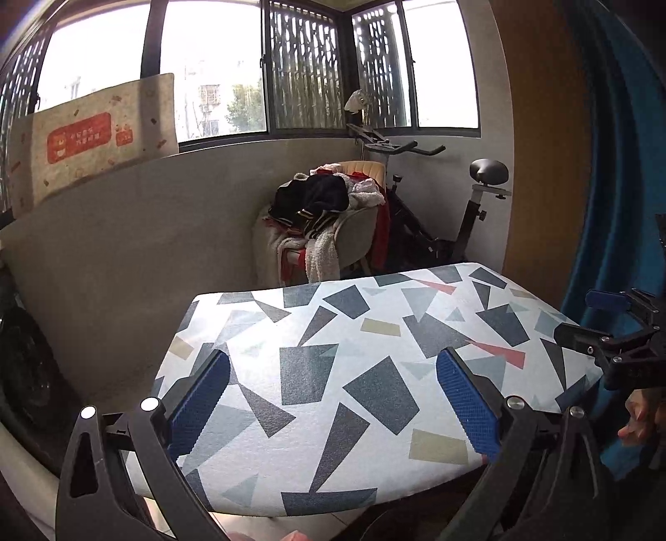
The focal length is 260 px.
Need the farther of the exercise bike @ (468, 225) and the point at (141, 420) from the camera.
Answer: The exercise bike @ (468, 225).
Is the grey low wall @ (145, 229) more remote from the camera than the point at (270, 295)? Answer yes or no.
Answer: Yes.
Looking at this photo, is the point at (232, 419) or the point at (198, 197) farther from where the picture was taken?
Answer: The point at (198, 197).
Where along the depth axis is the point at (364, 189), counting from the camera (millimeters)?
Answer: 1106 mm.
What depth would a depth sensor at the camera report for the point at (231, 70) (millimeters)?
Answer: 1079 mm.
